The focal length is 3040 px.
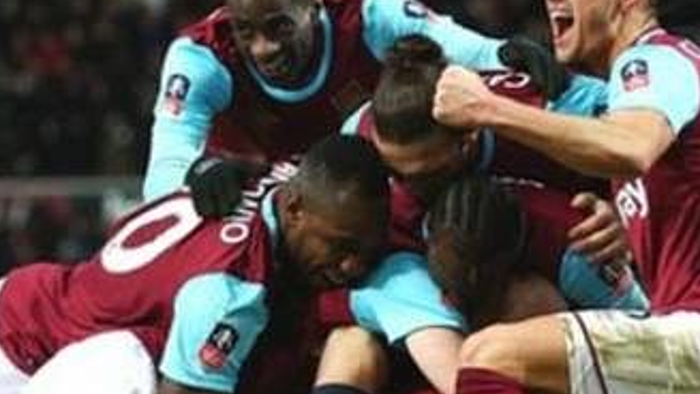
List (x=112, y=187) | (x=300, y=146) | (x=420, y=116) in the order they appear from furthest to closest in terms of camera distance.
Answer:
(x=112, y=187) > (x=300, y=146) > (x=420, y=116)

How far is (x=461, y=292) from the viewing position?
25.5 feet

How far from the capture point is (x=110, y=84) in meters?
23.6

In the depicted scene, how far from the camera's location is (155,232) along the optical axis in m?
8.35

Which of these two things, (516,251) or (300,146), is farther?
(300,146)

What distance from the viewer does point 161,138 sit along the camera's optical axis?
30.8ft

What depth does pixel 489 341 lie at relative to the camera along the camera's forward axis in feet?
23.3

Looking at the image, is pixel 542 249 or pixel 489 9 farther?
pixel 489 9

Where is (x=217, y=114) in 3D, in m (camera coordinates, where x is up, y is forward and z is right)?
(0.26, 9.59, -0.42)

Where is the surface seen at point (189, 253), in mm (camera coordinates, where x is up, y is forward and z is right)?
(-151, 8111, -428)

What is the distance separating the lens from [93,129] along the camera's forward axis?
2313 cm

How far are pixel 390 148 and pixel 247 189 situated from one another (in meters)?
0.60

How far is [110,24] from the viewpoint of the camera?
24.4 metres

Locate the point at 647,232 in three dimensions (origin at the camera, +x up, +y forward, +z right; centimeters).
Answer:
(-9, 750, 73)

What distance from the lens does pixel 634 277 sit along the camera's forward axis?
321 inches

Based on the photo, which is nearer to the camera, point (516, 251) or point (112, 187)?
point (516, 251)

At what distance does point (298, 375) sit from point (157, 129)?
5.09 feet

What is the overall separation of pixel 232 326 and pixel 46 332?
87 centimetres

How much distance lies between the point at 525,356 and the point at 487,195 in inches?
28.5

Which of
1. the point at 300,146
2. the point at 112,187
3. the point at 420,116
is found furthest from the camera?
the point at 112,187

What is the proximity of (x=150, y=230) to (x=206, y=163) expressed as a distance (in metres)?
0.24

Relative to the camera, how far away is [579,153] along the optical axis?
688 cm

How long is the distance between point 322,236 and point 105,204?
14.5m
